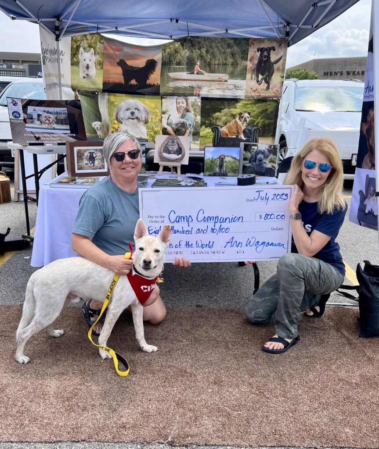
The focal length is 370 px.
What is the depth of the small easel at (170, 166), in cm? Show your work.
Endpoints: (158, 169), (180, 169)
True span ~ 23.3 cm
Span in the image = 180 - 158 = 22 px
Depth = focal length * true span / span in the image = 370 * 23.3 / 22 = 391.9 cm
